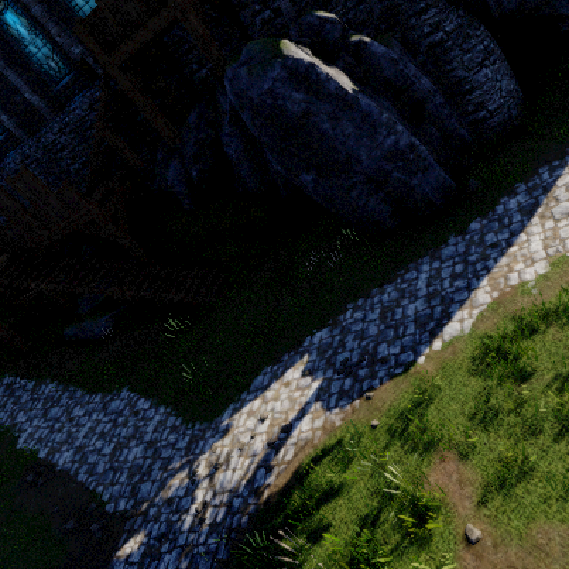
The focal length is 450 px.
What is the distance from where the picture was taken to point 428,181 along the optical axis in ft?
41.0

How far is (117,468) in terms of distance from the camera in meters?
13.0

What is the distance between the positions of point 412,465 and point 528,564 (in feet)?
7.88

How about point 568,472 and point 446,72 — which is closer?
point 568,472

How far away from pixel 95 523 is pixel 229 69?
40.6 feet

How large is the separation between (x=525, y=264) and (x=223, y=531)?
8.64m

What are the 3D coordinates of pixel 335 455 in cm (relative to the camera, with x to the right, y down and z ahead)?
(108, 349, 901)

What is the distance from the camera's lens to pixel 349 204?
13652mm

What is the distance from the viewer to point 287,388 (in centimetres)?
1145

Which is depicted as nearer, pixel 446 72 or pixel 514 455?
pixel 514 455

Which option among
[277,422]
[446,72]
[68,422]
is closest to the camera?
[277,422]

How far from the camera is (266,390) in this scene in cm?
1194

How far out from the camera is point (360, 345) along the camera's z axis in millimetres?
10927

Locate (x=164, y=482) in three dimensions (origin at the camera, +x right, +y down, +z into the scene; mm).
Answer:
(-2979, 5072, 11762)

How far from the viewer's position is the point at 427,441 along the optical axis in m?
7.94

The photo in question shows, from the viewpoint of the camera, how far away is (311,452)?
946 centimetres

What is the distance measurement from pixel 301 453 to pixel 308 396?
152 centimetres

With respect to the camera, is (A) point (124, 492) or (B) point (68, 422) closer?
(A) point (124, 492)

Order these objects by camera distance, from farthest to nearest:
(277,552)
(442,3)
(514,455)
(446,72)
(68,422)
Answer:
(68,422) > (446,72) > (442,3) > (277,552) > (514,455)

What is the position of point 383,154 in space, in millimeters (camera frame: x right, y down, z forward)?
(2738, -3483, 12103)

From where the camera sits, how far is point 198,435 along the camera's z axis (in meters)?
12.3

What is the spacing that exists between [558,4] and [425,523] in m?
13.6

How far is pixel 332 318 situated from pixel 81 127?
13658 millimetres
